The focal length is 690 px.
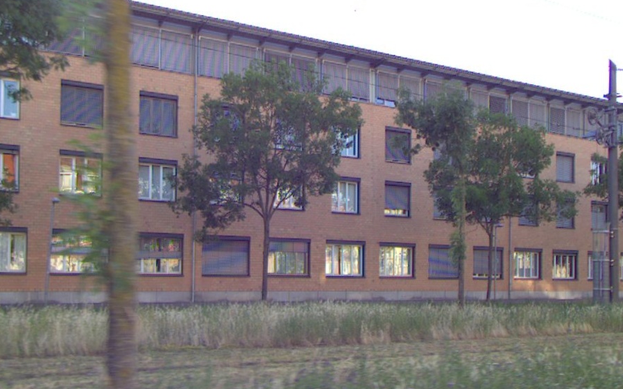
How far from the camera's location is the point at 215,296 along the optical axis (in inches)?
566

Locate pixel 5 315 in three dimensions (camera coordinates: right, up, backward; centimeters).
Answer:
(-527, -199, -1144)

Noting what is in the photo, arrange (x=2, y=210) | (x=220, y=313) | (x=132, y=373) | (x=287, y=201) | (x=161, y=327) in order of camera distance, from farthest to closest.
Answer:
(x=287, y=201), (x=2, y=210), (x=220, y=313), (x=161, y=327), (x=132, y=373)

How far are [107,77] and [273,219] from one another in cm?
3420

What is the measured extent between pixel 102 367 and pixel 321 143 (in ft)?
60.9

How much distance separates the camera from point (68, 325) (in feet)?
38.2

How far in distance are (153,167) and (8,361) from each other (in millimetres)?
25889

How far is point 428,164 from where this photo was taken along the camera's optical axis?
3800 centimetres

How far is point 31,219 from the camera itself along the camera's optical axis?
30.4 metres

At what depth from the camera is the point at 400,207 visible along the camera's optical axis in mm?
42373

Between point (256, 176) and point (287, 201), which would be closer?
point (256, 176)

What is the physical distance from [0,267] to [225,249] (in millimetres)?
11110

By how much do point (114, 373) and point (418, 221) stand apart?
35.6 metres

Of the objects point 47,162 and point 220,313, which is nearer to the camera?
point 220,313

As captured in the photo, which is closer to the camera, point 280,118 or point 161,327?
point 161,327

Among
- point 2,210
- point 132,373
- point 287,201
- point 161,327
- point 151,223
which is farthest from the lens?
point 287,201

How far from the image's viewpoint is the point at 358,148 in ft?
133

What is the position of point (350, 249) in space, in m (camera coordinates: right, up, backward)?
(2.26, -3.16, -40.39)

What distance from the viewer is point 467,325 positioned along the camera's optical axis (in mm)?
15692

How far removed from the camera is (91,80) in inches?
117

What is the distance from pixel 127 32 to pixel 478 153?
110ft

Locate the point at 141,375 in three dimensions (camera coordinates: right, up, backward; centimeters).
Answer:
(-205, -209, -801)

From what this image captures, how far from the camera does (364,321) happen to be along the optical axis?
47.0 ft
